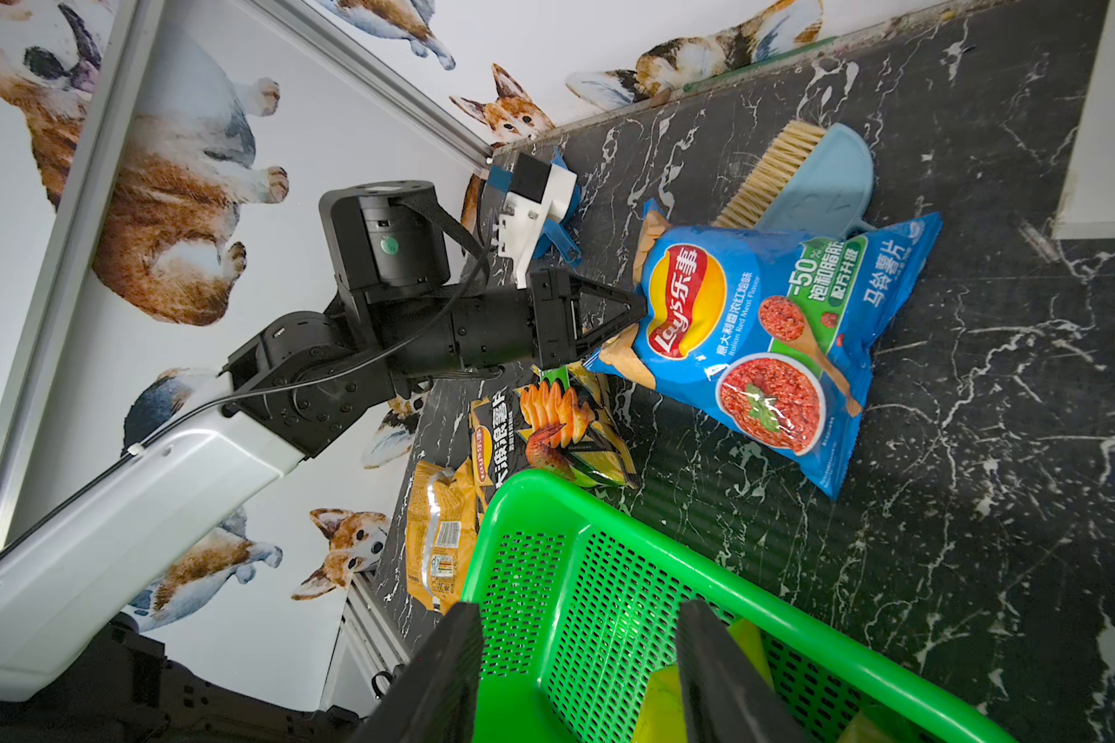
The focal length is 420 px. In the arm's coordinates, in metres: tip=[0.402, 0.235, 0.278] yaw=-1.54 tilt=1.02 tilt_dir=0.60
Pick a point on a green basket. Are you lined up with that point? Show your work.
Green basket: pixel (579, 584)
Going straight down, the gripper lands at: (838, 569)
Offset right in the picture: about -0.232 m
Offset up in the picture: about -0.024 m
Picture right, in the arm's axes = (cos(yaw), sin(yaw)) = (cos(-1.54), sin(-1.54)) = (0.031, -1.000)
Picture up, in the arm's axes = (-sin(yaw), cos(yaw)) = (1.000, 0.031)
Move = offset right * picture right + offset up * picture up = -0.232 * (0.031, -1.000) + (-0.024) * (1.000, 0.031) = (-0.031, 0.231) m
New position = tip + move = (0.402, 0.235) + (-0.031, 0.231) = (0.371, 0.466) m
Length of the move = sqrt((-0.031)^2 + 0.231^2) = 0.233 m
Lined up (within 0.02 m)? 0.233 >= 0.02, so no
